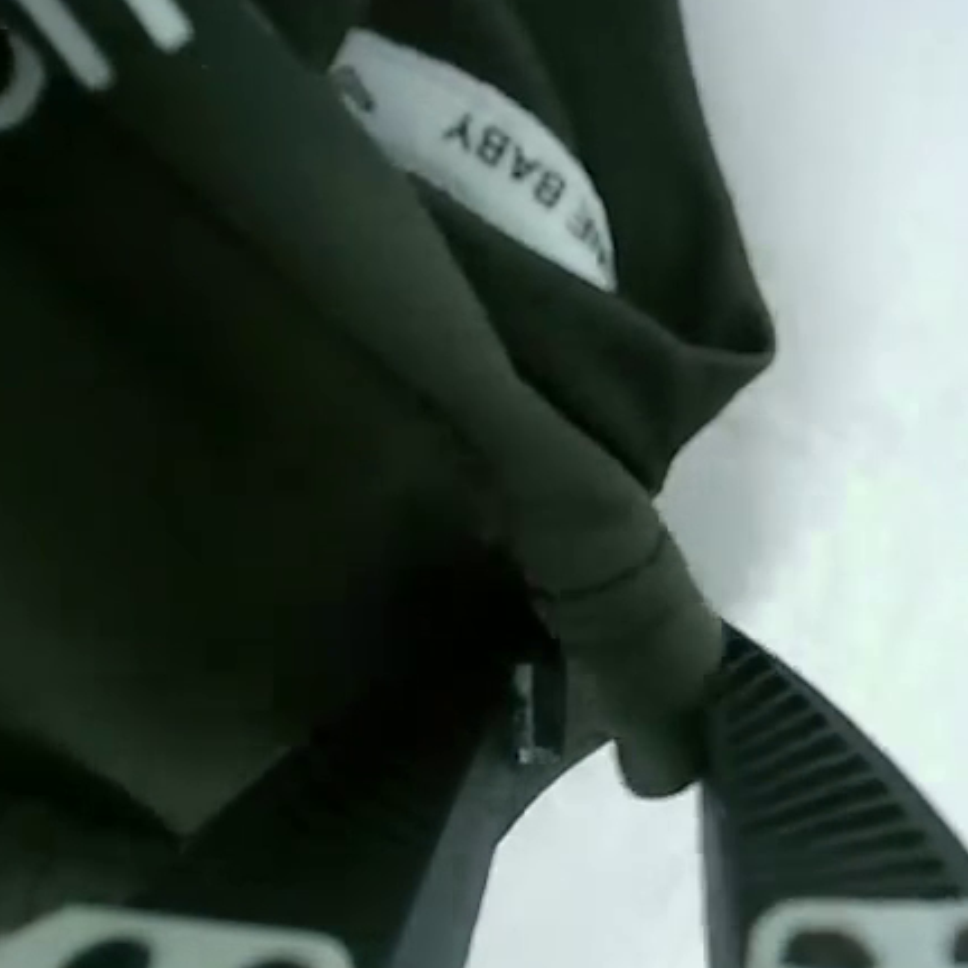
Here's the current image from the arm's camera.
The white neck label — how wide is it in reality, in cm? -> 1.0 centimetres
What is the true length of the white neck label, not its size in pixels, in cm? -> 2.8 centimetres
what depth is the black shirt at
Report lengths in cm. -> 11.2 centimetres
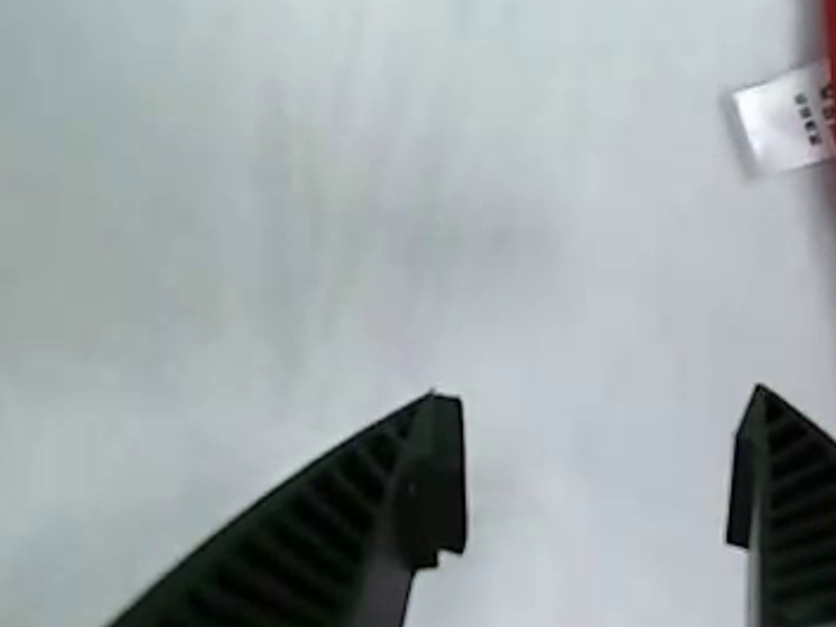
The small white label — how wide is it in reality, in cm? -> 1.7 centimetres
what depth is the small white label at
Report lengths in cm. -> 17.8 centimetres
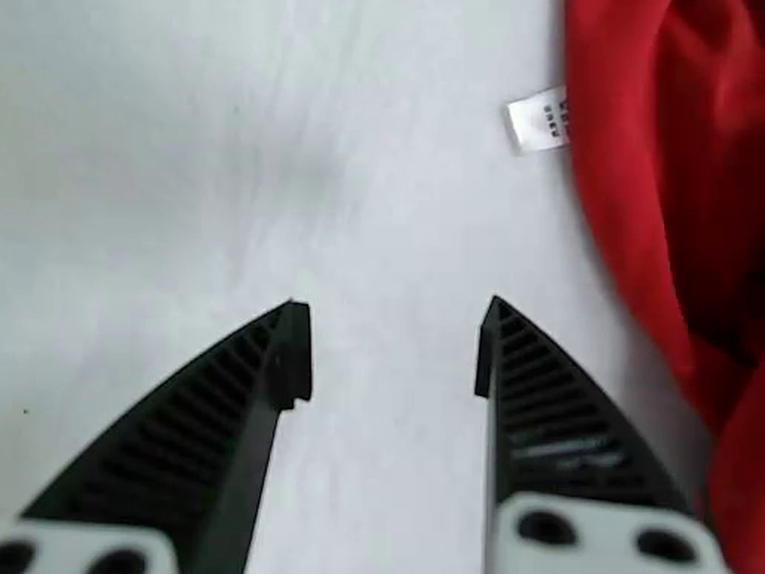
what depth is the red cloth at
Report lengths in cm. -> 18.0 centimetres
